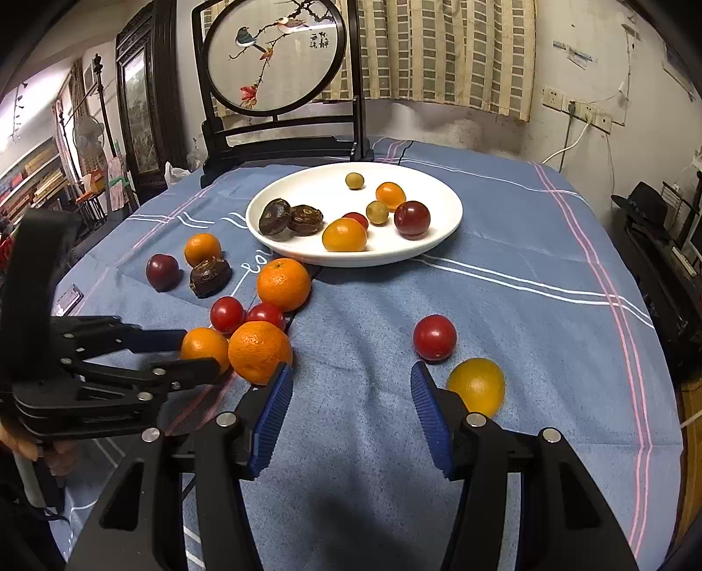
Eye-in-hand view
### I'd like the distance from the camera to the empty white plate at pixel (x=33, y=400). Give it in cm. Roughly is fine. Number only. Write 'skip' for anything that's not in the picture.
skip

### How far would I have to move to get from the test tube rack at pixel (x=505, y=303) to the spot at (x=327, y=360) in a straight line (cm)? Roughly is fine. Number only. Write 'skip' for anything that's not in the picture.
skip

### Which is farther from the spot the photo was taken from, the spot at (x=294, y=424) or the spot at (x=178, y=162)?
spot at (x=178, y=162)

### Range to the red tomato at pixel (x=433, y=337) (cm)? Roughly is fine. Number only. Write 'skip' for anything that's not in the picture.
17

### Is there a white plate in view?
Yes.

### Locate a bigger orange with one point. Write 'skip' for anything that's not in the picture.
(x=259, y=351)

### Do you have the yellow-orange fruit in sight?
Yes.

